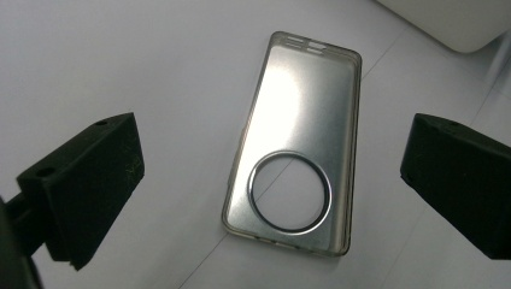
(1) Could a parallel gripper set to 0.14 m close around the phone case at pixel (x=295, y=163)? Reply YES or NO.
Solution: YES.
